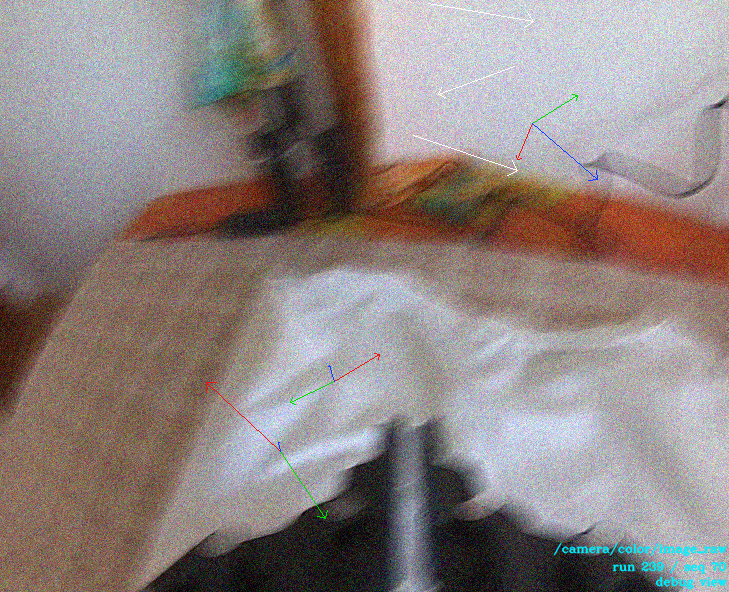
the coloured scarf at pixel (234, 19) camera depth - 17 centimeters
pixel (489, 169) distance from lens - 27 centimeters
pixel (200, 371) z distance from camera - 22 centimeters
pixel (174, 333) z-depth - 25 centimeters
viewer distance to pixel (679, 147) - 19 centimeters
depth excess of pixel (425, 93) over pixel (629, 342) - 8 centimeters
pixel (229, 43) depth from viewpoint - 19 centimeters
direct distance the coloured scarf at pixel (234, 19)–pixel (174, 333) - 21 centimeters
